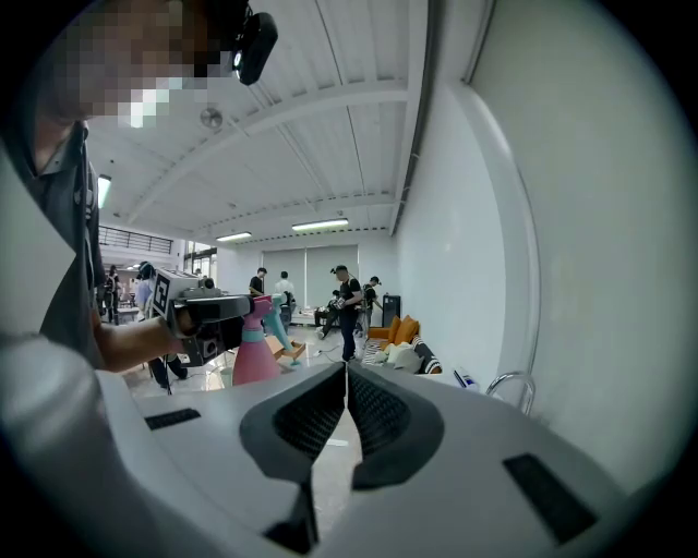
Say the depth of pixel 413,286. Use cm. 230.5 centimetres
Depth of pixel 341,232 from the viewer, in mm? 4338 millimetres
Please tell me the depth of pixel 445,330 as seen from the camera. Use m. 1.123 metres
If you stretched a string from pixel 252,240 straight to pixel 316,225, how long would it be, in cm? 297.0 centimetres
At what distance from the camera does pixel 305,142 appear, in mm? 1487 millimetres
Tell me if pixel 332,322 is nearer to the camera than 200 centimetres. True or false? false
